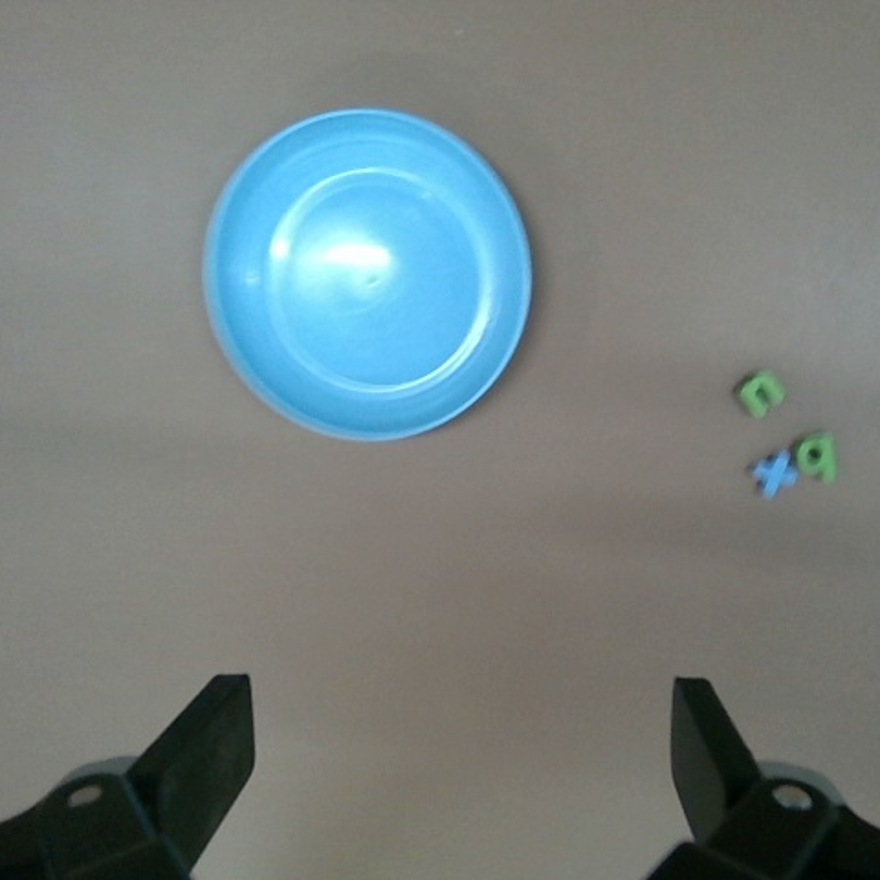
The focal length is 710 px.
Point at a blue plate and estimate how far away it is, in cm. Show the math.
Position in the image: (367, 274)
Edge pixels: (367, 110), (367, 439)
Size in the image = 439 - 110 = 329 px
Actual size ≈ 19.9 cm
Distance from the camera = focal length * actual size / size in the image = 710 * 19.9 / 329 = 42.9 cm
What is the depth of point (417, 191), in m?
0.444
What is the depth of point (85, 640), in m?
0.512
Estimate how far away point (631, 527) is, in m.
0.498
